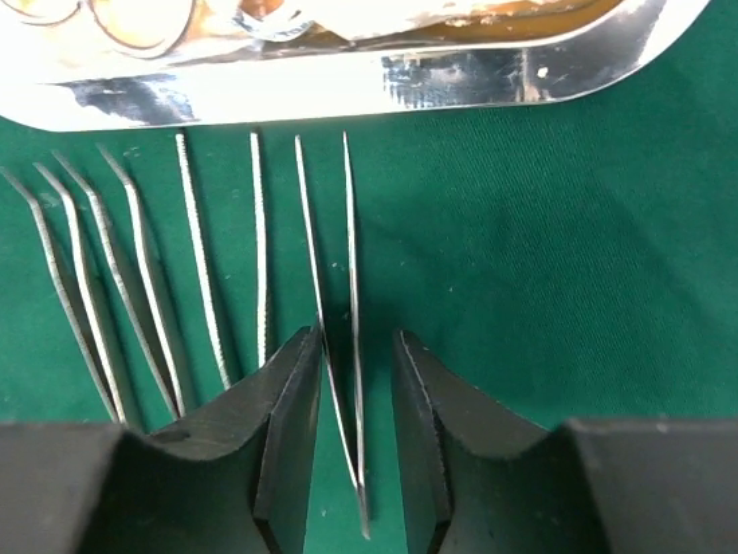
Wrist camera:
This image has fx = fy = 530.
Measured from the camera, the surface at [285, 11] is 11.1 cm away.
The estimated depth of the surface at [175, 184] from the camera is 14.1 cm.
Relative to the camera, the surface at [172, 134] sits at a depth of 13.5 cm.
